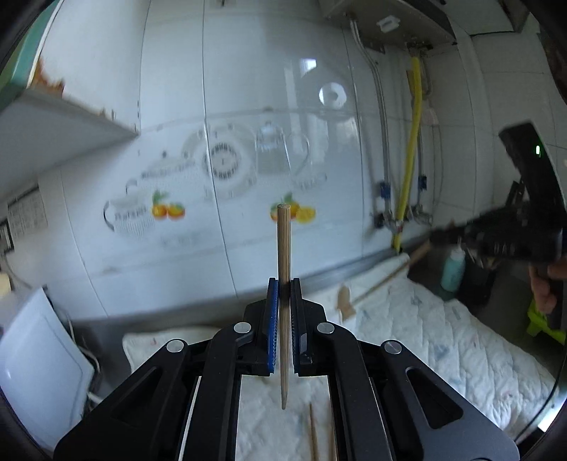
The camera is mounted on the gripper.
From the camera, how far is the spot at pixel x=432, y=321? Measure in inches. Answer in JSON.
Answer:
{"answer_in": 15.9}
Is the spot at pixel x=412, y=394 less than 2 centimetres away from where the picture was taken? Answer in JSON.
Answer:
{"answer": false}
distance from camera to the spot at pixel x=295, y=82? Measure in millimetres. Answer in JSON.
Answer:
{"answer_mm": 370}
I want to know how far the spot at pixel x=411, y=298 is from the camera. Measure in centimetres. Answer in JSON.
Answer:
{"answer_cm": 50.7}
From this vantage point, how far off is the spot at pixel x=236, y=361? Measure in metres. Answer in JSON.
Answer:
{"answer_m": 0.062}
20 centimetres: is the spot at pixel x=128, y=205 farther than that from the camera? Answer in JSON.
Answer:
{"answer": true}
